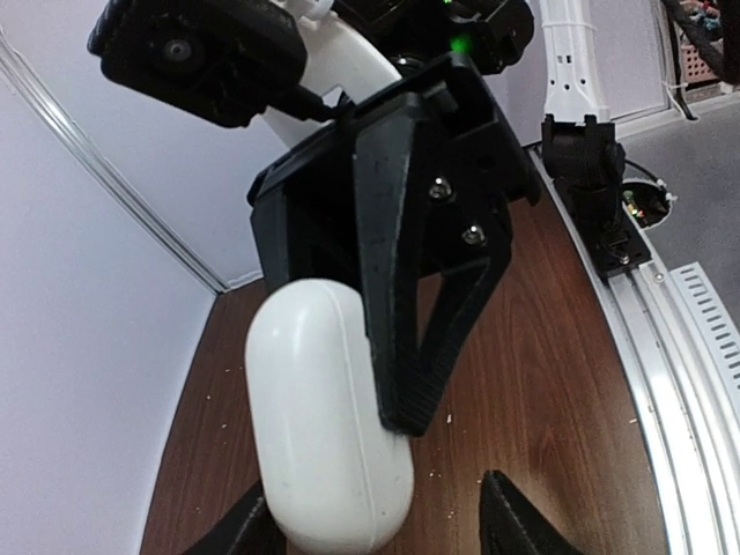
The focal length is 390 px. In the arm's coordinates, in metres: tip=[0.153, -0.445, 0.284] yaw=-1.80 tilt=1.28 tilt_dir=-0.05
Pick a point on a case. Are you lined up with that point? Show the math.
Case: at (330, 428)
Spot straight below the gripper: (384, 491)
Error right in the picture: about 0.006 m (as if seen from straight overhead; perspective puts the point's pixel left of the landing spot)
Error up in the picture: about 0.005 m
Picture right, in the arm's axes = (cos(yaw), sin(yaw)) = (cos(-1.80), sin(-1.80)) = (-0.227, -0.974)
Picture up, in the arm's axes = (-sin(yaw), cos(yaw)) = (0.974, -0.227)
Move = error right * picture right + error up * picture up = 0.006 * (-0.227, -0.974) + 0.005 * (0.974, -0.227) = (0.004, -0.007) m
Target = tip + move = (0.153, -0.445) + (0.004, -0.007) = (0.157, -0.452) m
Distance to move = sqrt(0.004^2 + (-0.007)^2) = 0.008 m
Lined up (within 0.02 m)? 0.008 < 0.02, so yes
